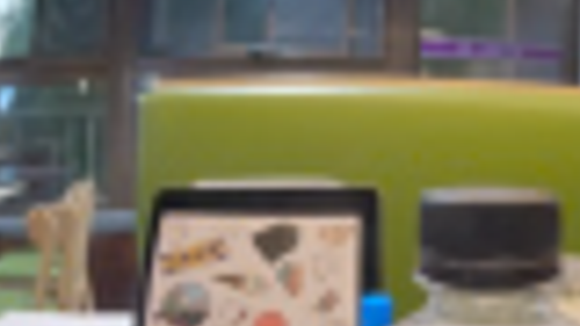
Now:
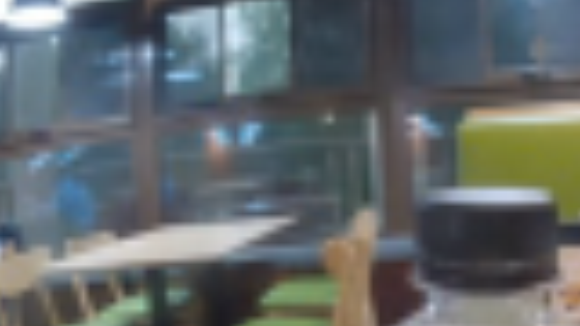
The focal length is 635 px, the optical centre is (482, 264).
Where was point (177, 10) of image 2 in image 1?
out of view
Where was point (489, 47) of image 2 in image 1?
[222, 21]
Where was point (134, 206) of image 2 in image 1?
out of view
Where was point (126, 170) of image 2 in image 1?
out of view
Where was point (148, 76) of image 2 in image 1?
out of view
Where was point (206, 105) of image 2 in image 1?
out of view
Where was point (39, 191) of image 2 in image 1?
out of view
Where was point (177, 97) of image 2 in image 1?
out of view
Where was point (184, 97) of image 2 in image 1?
out of view
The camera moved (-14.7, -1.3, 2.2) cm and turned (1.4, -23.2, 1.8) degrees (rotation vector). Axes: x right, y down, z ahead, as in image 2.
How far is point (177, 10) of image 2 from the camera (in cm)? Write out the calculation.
In image 1: out of view, so can't triangulate
Estimated depth: about 296.4 cm
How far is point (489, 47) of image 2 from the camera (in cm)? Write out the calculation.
In image 1: (222, 21)
Lens distortion: too large to triangulate
Estimated depth: about 299.4 cm
